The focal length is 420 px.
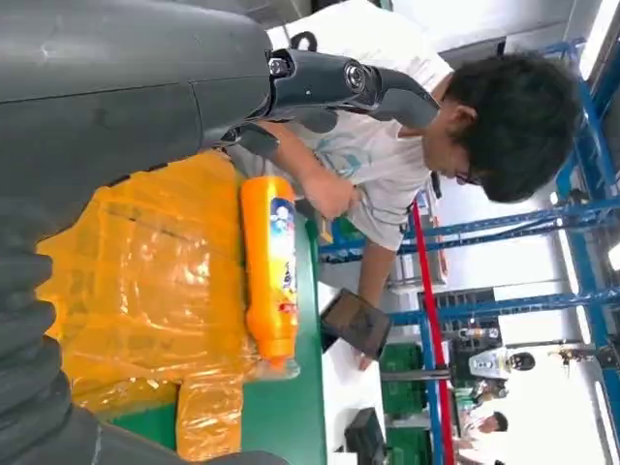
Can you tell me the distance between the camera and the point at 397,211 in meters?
1.016

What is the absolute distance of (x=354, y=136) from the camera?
0.836m

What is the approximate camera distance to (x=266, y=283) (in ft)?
1.857

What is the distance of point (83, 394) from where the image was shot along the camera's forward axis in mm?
340

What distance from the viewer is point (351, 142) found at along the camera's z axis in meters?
0.849

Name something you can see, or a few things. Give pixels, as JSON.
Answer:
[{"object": "yellow sheet", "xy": [149, 292]}]

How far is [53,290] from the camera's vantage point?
1.076ft

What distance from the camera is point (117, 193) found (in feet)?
1.332
